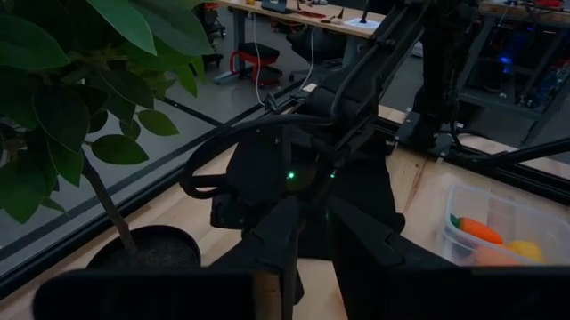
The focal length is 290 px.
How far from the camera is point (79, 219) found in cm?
150.3

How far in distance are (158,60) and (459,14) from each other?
1.361ft

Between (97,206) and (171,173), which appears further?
(97,206)

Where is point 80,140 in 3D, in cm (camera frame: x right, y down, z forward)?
(-8.6, -0.9, 12.0)

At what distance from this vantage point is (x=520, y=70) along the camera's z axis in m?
2.542

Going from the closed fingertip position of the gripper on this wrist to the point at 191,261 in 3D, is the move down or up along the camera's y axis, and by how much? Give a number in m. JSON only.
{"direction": "down", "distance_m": 0.096}

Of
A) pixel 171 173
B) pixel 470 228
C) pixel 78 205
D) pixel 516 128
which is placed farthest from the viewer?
pixel 516 128

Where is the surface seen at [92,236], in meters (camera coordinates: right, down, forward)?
(-0.303, 0.116, 0.444)

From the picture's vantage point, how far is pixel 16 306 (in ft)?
1.191

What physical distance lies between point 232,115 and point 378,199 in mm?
2159

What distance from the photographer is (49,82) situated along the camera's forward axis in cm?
12.0

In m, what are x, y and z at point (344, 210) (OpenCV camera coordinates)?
(0.018, 0.015, 0.092)

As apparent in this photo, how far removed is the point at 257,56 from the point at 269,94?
225.6 cm

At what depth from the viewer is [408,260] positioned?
2.40 inches

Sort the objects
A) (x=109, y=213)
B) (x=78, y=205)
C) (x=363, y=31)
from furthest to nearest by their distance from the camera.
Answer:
(x=363, y=31)
(x=78, y=205)
(x=109, y=213)

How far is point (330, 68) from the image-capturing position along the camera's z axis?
295.7cm

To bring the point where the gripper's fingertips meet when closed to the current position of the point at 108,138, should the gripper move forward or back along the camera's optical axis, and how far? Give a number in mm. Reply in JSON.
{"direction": "forward", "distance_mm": 57}

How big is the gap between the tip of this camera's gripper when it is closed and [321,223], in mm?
403

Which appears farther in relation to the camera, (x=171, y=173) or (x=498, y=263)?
(x=171, y=173)

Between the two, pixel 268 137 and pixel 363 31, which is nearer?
pixel 268 137

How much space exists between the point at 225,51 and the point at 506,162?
3365 mm

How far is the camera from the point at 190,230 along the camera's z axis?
0.474 m

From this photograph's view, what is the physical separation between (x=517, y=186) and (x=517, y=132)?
2.511 meters

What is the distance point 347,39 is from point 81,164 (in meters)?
2.652

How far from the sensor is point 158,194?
0.529 meters

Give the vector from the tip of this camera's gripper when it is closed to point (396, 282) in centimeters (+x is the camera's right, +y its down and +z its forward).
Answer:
(1.1, 0.4, -5.5)

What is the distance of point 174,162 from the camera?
1947 millimetres
